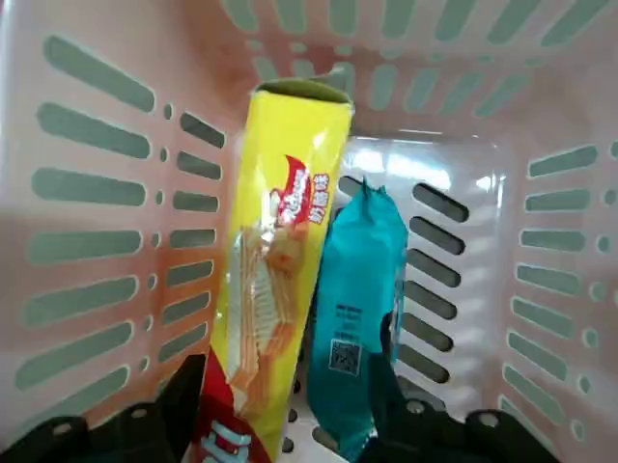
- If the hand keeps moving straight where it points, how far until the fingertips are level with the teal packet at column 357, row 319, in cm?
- 0.7 cm
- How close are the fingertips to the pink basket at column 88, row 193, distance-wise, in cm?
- 9.9 cm
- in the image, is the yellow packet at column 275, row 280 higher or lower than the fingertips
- higher
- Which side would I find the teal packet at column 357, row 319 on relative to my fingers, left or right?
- right
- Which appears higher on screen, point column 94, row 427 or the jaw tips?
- the jaw tips
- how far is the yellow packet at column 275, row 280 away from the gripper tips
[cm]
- 5.6 cm
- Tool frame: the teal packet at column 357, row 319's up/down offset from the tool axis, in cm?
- up by 1.7 cm
